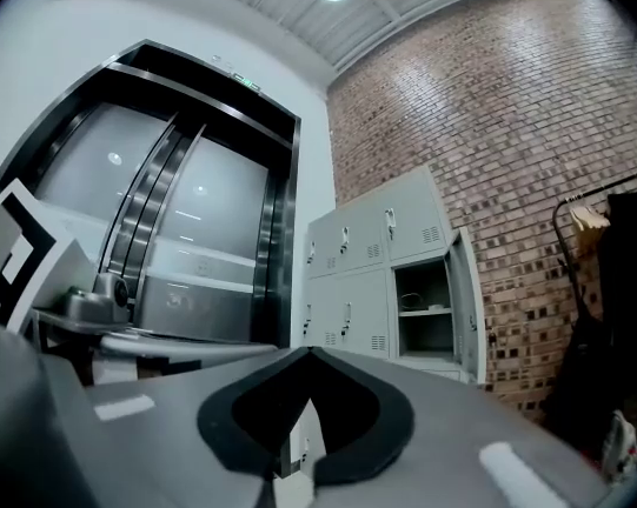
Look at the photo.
Prompt: what depth is the open door at column 466, row 306 at
Response: About 41.2cm.

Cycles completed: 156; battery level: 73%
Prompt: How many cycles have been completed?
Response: 156 cycles

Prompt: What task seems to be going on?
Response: Possibly opening or closing a locker

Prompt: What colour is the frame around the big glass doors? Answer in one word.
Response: Black

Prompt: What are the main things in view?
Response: Lockers, glass double doors, a brick wall, a clothes rack

